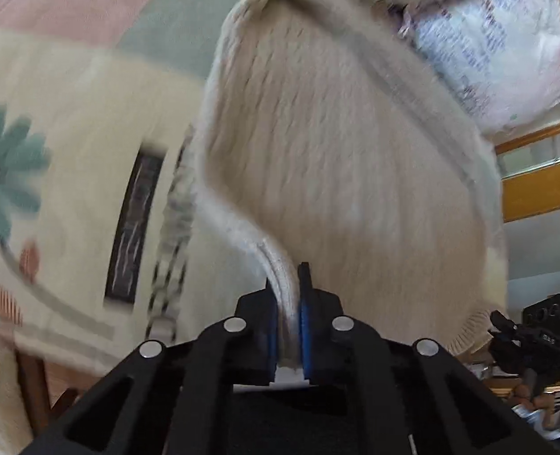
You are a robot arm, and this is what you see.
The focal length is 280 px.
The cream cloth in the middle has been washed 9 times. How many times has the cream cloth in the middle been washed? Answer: 9 times
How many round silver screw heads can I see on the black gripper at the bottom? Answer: There are four round silver screw heads.
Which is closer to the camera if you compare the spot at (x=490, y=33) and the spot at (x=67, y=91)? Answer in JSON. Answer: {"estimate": "spot at (x=67, y=91)"}
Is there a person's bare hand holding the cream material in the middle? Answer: No, there isn't.
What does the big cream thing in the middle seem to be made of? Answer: Soft fabric
